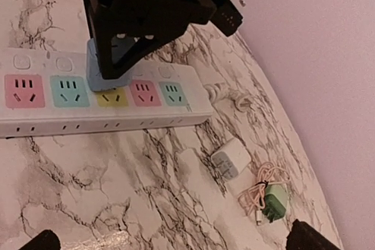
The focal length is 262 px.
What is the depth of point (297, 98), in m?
0.556
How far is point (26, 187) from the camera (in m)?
0.186
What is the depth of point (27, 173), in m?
0.192
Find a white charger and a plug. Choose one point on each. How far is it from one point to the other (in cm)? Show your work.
White charger: pixel (231, 160), depth ≈ 31.2 cm
Plug: pixel (95, 76), depth ≈ 22.3 cm
Difference in the image plane ≈ 16.8 cm
Depth difference = 31.2 - 22.3 = 8.9 cm
Straight-line distance = √(difference in the image plane² + depth difference²) = √(16.8² + 8.9²) = 19.0 cm
